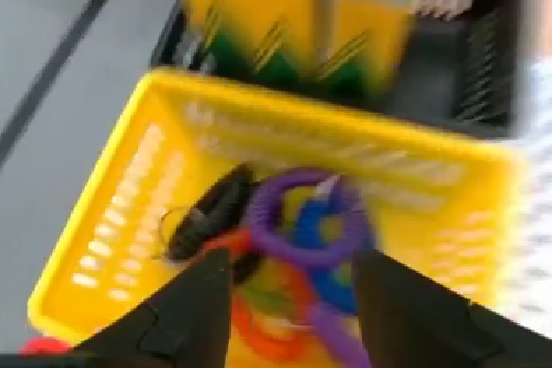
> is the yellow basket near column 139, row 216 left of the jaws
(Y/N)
Y
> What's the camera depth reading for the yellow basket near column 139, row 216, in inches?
Approximately 8.0 in.
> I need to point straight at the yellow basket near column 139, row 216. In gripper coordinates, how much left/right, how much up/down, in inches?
Left by 2.4 in, down by 1.0 in.
